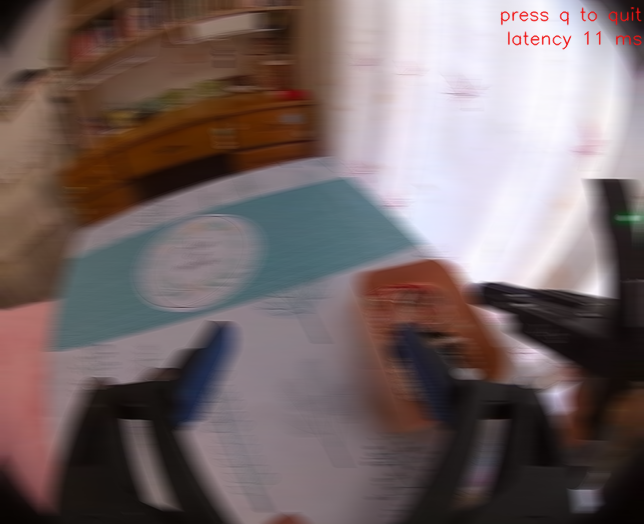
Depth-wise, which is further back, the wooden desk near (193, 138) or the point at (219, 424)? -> the wooden desk near (193, 138)
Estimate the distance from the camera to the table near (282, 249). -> around 0.37 m
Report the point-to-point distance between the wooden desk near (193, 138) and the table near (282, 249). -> around 0.78 m
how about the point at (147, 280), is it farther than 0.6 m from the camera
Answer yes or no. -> no
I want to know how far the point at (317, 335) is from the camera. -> around 0.28 m
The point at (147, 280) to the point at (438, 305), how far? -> around 0.42 m
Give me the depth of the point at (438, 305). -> around 0.28 m
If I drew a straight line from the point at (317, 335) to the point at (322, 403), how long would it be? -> around 0.08 m
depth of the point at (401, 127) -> around 0.51 m
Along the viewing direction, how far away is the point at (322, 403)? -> around 0.22 m
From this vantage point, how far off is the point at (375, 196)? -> around 0.67 m
